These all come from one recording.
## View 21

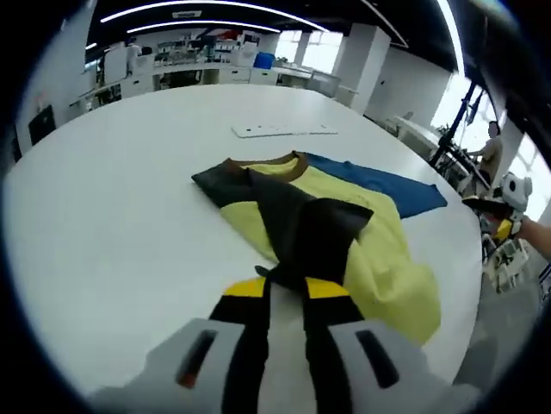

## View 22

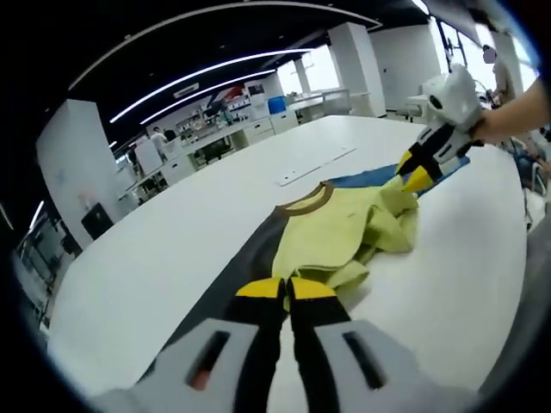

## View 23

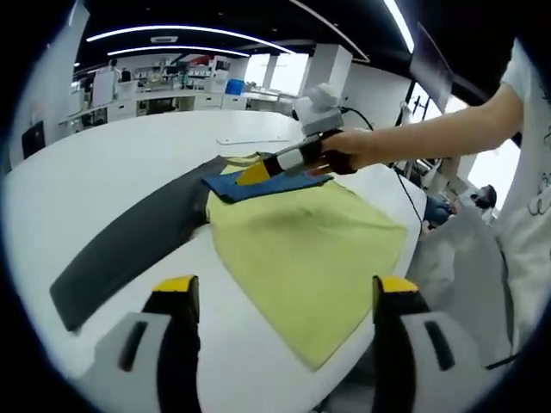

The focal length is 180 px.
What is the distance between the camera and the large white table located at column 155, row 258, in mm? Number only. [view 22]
369
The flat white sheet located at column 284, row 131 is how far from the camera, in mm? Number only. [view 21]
397
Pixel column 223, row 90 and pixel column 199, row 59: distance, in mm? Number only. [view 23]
4585
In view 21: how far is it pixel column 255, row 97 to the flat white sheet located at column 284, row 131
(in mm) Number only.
309
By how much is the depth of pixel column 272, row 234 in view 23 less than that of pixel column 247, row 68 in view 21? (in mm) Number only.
1492
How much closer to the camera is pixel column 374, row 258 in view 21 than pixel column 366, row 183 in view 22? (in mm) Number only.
205
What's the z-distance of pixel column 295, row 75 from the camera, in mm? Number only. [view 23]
4974
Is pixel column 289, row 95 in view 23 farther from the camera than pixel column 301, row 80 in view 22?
no
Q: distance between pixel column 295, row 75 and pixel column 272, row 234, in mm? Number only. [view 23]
6361
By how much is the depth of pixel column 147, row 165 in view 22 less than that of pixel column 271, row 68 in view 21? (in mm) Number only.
384
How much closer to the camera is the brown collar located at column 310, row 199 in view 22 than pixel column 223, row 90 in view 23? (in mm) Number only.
1805
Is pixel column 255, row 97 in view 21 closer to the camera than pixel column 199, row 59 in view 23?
yes
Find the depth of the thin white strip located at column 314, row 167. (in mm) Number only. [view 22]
515
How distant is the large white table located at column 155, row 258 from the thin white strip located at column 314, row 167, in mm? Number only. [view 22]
511
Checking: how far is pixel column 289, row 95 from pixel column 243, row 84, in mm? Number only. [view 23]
793
